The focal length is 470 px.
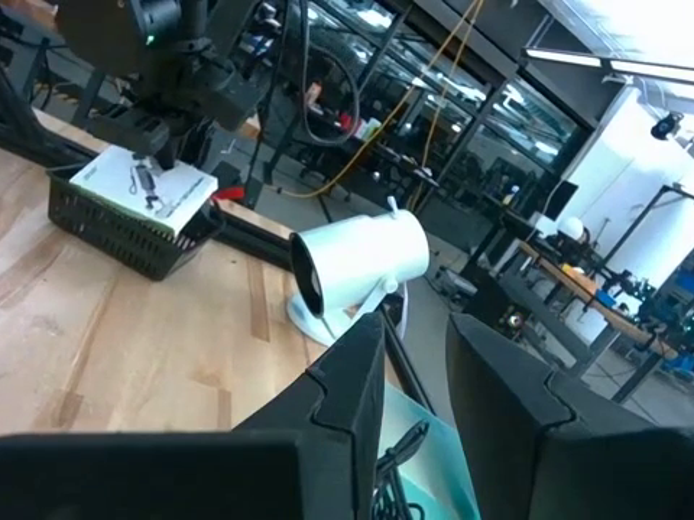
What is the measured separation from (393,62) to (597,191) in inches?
87.50

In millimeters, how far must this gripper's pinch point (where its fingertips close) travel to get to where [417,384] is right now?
483

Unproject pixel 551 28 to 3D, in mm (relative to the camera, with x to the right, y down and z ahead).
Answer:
(1830, -2074, 4050)

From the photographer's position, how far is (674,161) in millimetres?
4000

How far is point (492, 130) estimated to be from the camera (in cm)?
427.3

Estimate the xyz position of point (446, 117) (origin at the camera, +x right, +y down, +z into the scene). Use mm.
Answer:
(899, -1285, 4188)

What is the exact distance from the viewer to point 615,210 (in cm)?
417.6

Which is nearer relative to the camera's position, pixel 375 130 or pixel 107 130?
pixel 107 130

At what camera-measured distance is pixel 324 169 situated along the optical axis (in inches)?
163.50

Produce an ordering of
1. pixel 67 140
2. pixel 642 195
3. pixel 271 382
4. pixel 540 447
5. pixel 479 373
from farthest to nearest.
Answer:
pixel 642 195
pixel 67 140
pixel 271 382
pixel 479 373
pixel 540 447

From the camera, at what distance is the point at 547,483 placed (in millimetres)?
59

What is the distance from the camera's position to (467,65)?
4.073 metres

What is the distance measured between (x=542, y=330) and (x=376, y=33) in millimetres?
2717

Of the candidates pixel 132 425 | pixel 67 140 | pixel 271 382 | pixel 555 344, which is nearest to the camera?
pixel 132 425

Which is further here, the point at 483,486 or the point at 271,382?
the point at 271,382

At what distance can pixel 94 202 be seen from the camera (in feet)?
1.581

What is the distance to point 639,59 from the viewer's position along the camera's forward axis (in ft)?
11.497

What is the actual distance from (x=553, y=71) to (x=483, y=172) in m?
1.106

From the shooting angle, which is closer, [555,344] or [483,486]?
[483,486]

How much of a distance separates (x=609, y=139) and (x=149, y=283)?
4718 millimetres

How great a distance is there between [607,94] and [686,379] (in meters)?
2.739

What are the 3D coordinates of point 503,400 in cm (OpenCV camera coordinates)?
(2.5, 2.2, 7.2)

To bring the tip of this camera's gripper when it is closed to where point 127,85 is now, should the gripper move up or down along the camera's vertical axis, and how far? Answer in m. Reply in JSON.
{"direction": "up", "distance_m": 0.170}

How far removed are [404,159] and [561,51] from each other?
1.727m

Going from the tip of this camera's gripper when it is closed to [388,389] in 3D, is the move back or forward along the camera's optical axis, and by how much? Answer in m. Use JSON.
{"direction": "forward", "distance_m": 0.328}

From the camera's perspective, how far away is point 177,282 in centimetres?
53.0

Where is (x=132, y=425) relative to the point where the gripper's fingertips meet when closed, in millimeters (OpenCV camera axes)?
(-169, 98, 233)
